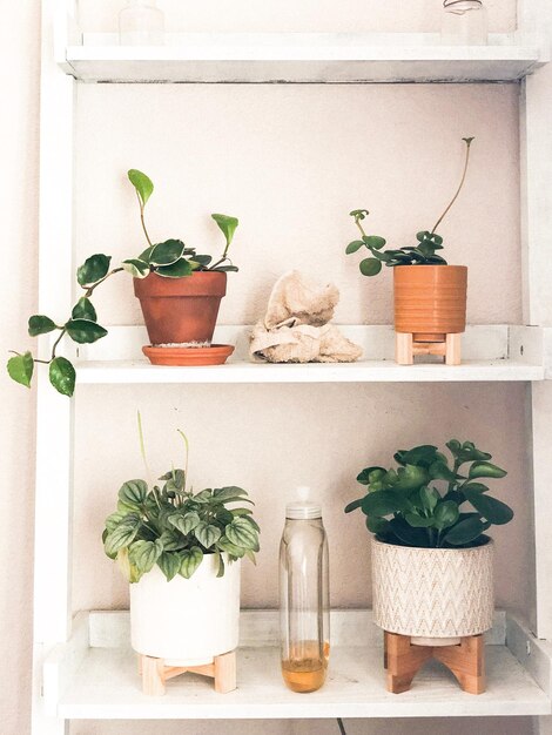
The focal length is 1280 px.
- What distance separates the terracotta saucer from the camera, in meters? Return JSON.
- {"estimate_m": 1.48}
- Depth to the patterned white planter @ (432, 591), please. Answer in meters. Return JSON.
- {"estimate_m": 1.46}
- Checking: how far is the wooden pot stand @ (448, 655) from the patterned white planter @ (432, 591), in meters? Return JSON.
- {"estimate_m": 0.08}
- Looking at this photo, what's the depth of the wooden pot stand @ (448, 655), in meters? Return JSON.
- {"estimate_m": 1.48}
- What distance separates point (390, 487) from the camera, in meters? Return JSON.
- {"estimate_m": 1.49}
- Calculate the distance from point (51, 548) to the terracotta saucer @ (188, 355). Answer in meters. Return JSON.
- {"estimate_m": 0.28}
